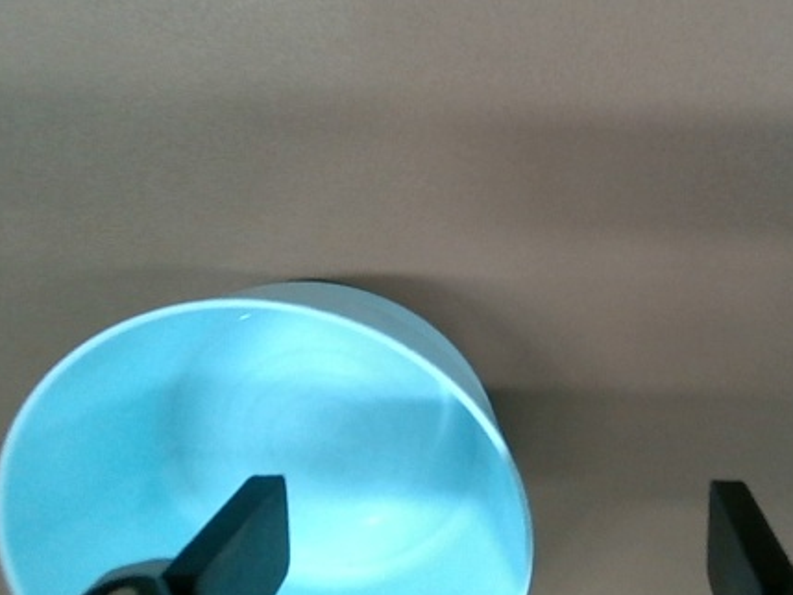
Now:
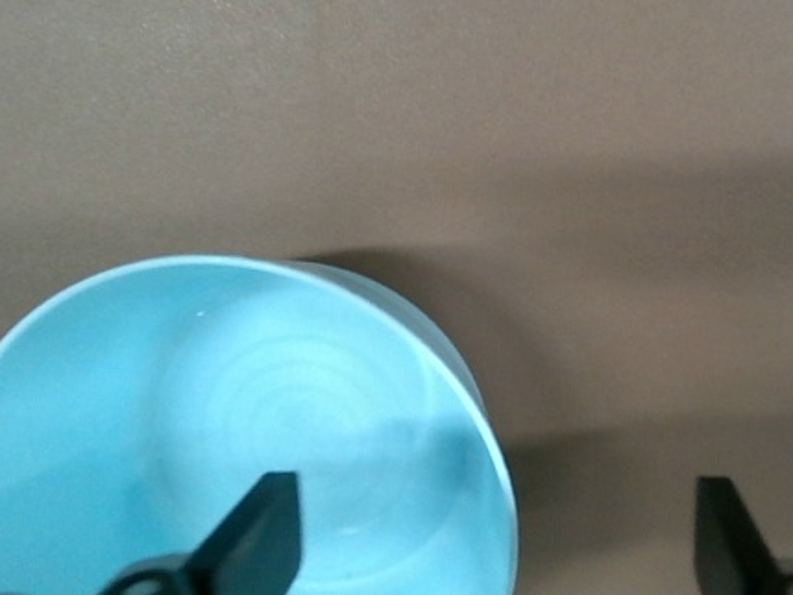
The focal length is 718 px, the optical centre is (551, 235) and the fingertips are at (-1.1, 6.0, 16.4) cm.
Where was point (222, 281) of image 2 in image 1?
[243, 311]
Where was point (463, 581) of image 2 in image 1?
[478, 565]
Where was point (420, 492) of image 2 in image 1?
[433, 484]
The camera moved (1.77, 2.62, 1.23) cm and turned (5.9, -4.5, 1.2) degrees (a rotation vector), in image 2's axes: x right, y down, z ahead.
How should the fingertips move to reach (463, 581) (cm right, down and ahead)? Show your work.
Match in image 1: (478, 565)
Lens distortion: small
With the camera's turn undone = (478, 565) rotated by (-5.9, 4.5, -1.2) degrees = (540, 659)
Parallax in y = 659 - 581 = 78 px
Pixels from centre = 659 - 235 = 424 px
Depth = (focal length * move down - pixels from centre * move ahead) / parallax = (718 * 2.62 - 424 * 1.23) / 78 = (1881.16 - 521.52) / 78 = 1359.64 / 78 = 17.4 cm
Right of the camera = (x - centre x) * depth / focal length = (463 - 551) * 17.4 / 718 = -2.1 cm
Down from the camera = (y - centre y) * depth / focal length = (581 - 235) * 17.4 / 718 = 8.4 cm
From the fingertips = (right, down, depth) - fingertips = (-2.1, 8.4, 17.4) - (-1.1, 6.0, 16.4) = (-1.0, 2.4, 1.0) cm
Would the fingertips close on that exact spot? no
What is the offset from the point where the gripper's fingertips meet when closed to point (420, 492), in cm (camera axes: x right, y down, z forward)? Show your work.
Match in image 1: (433, 484)
Lens distortion: small
With the camera's turn undone = (433, 484) rotated by (-5.9, 4.5, -1.2) degrees = (493, 569)
Parallax in y = 569 - 492 = 77 px
Pixels from centre = 569 - 235 = 334 px
Depth = (focal length * move down - pixels from centre * move ahead) / parallax = (718 * 2.62 - 334 * 1.23) / 77 = (1881.16 - 410.82) / 77 = 1470.34 / 77 = 19.1 cm
Right of the camera = (x - centre x) * depth / focal length = (420 - 551) * 19.1 / 718 = -3.5 cm
Down from the camera = (y - centre y) * depth / focal length = (492 - 235) * 19.1 / 718 = 6.8 cm
From the fingertips = (right, down, depth) - fingertips = (-3.5, 6.8, 19.1) - (-1.1, 6.0, 16.4) = (-2.4, 0.8, 2.7) cm
Would the fingertips close on that exact spot? no
